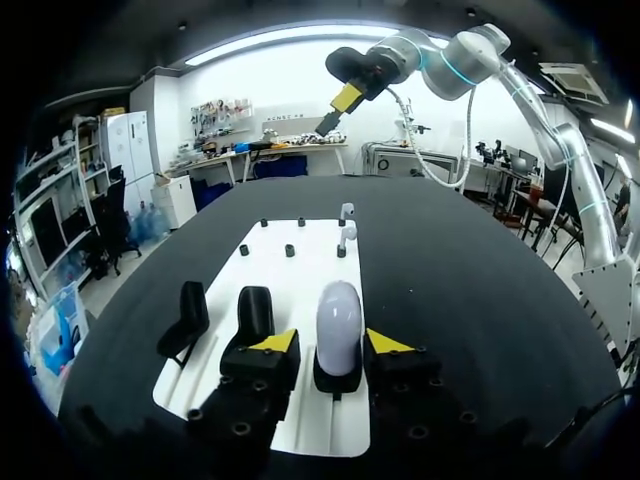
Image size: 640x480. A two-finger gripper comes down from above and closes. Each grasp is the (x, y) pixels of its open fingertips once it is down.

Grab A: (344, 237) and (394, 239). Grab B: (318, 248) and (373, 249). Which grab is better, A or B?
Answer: B

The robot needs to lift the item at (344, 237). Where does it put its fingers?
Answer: [[334, 245], [358, 254]]

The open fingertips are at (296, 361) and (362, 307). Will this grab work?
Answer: Yes

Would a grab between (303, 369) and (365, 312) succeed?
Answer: Yes

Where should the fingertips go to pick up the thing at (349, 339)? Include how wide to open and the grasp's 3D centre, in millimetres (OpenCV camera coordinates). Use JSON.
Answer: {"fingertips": [[300, 344], [375, 344]], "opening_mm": 45, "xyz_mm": [2, 56, 117]}

